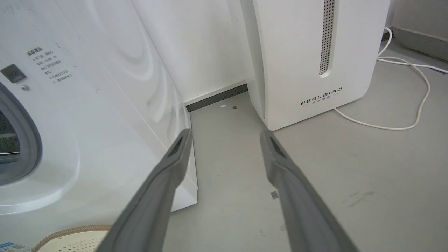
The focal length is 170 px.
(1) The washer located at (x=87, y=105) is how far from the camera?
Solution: Approximately 0.252 m
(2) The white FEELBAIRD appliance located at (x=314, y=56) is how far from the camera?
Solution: Approximately 0.452 m
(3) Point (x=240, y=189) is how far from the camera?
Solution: Approximately 0.520 m
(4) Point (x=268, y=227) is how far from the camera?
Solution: Approximately 0.427 m
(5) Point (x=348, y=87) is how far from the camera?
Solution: Approximately 0.559 m
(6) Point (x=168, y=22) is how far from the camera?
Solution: Approximately 0.645 m
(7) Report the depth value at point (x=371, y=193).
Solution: Approximately 0.411 m
